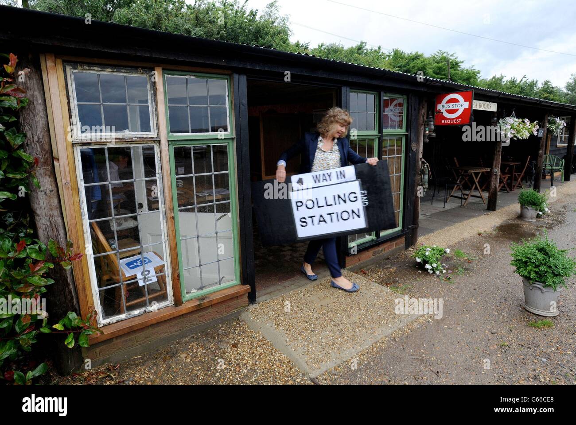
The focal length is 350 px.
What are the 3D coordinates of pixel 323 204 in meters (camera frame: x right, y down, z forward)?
(0.41, -0.09, 4.00)

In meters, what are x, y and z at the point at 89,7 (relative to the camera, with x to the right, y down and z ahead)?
(-11.07, -11.47, 19.64)

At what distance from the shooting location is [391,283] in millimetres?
4914

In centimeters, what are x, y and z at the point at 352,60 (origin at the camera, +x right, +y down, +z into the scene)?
(606, -1421, 3284)

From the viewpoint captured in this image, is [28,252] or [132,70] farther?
[132,70]

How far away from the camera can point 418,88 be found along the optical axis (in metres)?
5.71

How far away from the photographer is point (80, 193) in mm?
2850

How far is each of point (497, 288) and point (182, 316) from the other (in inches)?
160

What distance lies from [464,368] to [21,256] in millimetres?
3687

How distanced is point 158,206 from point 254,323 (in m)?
1.61

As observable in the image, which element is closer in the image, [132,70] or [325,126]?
[132,70]

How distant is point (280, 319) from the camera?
386cm

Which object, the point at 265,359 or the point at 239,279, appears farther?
the point at 239,279

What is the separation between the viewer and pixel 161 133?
3172 mm

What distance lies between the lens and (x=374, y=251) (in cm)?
565

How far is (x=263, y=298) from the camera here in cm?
430

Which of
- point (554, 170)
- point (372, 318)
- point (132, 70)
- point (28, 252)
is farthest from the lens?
point (554, 170)

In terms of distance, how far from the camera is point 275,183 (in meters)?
3.87

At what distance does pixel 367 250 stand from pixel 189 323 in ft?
9.83

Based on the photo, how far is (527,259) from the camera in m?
3.95

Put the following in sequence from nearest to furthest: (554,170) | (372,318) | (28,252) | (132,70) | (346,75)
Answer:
(28,252)
(132,70)
(372,318)
(346,75)
(554,170)

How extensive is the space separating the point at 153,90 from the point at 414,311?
360 centimetres
